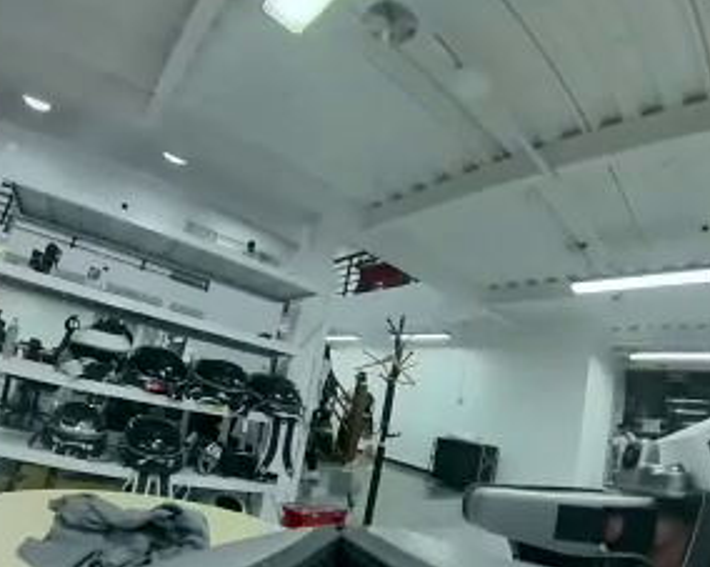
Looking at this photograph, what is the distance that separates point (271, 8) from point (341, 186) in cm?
179.6

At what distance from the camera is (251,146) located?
271.3 cm

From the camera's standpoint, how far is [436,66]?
1851 mm

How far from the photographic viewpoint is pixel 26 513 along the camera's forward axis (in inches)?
22.46

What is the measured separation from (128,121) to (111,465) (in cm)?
208.4

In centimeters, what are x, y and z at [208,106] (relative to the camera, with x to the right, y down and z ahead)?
(-94.6, -120.8, 235.7)

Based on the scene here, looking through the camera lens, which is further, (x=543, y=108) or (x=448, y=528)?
(x=448, y=528)

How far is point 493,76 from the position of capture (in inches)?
71.93

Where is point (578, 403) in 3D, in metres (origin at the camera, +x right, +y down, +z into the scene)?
(2.805, 1.402, 4.188)

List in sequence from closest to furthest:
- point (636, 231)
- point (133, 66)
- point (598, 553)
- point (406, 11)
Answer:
point (598, 553), point (406, 11), point (133, 66), point (636, 231)

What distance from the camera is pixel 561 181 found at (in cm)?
241.8

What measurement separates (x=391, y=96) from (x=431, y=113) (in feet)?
0.838

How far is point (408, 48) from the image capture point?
1.783m

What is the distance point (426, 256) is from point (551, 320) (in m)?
2.263

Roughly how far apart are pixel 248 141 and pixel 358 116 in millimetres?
870

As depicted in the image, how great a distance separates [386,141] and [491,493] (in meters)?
2.522

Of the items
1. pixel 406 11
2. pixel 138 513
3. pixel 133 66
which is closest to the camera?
pixel 138 513

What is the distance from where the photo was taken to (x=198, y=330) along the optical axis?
6.242ft

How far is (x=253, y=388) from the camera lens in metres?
2.054

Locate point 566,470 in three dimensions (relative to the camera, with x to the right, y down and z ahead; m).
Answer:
(2.656, 2.217, 3.984)

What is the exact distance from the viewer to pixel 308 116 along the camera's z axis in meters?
2.366

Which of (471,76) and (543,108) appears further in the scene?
(543,108)

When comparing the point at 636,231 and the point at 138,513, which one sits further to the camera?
the point at 636,231
